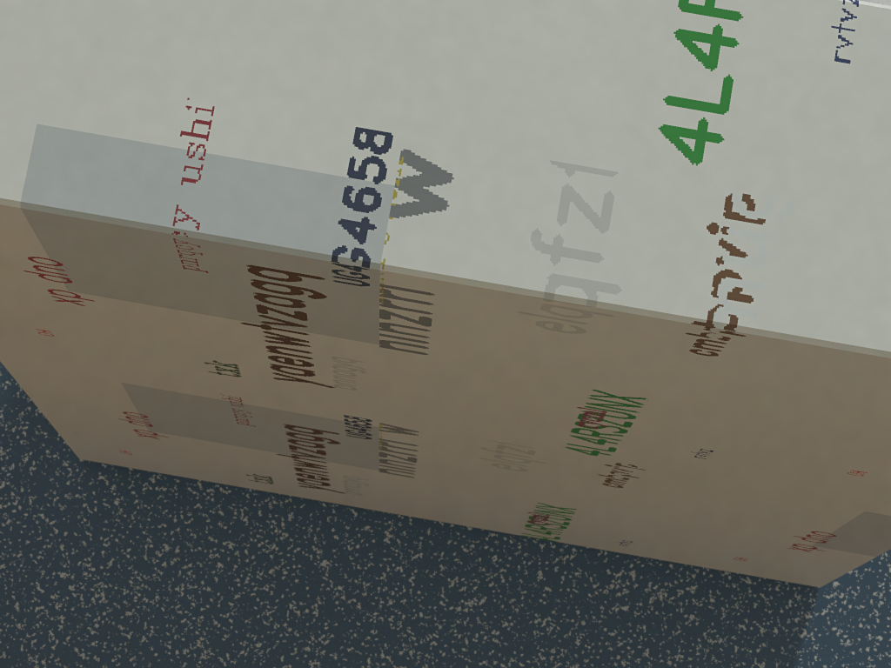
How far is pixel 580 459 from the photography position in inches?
20.28

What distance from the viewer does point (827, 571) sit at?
62.2cm

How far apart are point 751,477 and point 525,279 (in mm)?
142

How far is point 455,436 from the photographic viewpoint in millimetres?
513

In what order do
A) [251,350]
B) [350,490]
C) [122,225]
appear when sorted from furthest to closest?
[350,490], [251,350], [122,225]

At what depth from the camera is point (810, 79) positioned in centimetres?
37.9

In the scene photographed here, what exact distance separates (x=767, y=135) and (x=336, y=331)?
8.7 centimetres

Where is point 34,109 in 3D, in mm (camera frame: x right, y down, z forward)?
(-61, -33, 375)

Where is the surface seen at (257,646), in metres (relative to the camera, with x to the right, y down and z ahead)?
(-0.048, 0.080, 0.649)

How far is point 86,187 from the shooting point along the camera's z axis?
1.223 feet

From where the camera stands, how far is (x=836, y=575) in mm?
625

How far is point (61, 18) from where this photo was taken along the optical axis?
378 millimetres

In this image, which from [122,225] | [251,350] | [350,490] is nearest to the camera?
[122,225]

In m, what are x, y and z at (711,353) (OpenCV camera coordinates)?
(0.041, 0.003, 0.390)

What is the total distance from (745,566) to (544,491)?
91 mm

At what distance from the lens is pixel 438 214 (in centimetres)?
37.3

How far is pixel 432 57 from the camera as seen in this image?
37.8 centimetres

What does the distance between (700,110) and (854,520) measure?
17.8 centimetres

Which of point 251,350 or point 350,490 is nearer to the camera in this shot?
point 251,350

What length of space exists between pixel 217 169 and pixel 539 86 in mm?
49

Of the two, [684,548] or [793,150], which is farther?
[684,548]

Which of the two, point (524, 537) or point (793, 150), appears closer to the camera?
point (793, 150)

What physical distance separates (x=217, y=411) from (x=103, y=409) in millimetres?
37
